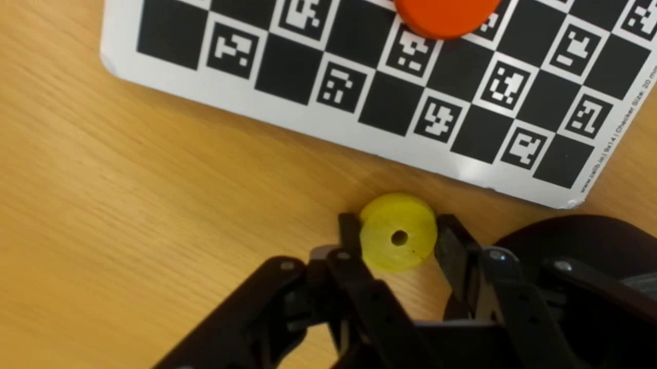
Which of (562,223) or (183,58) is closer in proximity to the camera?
(183,58)

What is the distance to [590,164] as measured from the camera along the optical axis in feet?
0.52

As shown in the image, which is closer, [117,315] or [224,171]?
[224,171]

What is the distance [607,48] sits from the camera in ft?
0.47

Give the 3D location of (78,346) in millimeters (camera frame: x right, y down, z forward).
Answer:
(-130, 82, 194)

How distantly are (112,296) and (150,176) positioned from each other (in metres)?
0.07

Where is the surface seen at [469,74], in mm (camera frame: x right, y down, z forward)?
(52, -42, 140)

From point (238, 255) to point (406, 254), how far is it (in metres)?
0.08

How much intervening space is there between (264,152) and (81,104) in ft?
0.24

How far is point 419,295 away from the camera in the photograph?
0.19 m

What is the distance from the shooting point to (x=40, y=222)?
0.554 feet

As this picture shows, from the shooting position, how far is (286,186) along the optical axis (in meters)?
0.17

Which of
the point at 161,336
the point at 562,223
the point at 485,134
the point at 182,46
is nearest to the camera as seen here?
the point at 182,46

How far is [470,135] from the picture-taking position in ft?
0.49

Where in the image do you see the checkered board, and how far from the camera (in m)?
[247,105], 0.135 m

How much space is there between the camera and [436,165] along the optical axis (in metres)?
0.15

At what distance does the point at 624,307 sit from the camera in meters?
0.10

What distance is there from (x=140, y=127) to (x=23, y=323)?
124 millimetres
